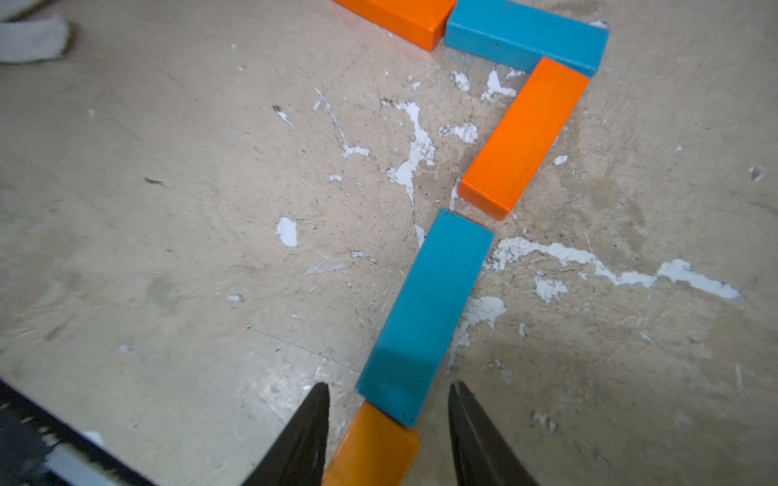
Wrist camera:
### will need to grip the orange block at pixel 506,164, how wide is it
Give it in centimetres.
2.8 cm.

### What's the biggest dimension of the orange block at pixel 506,164 in centimetres?
9.1 cm.

### Please work out how wide the blue block at pixel 411,345 is. Give it in centimetres.
2.9 cm.

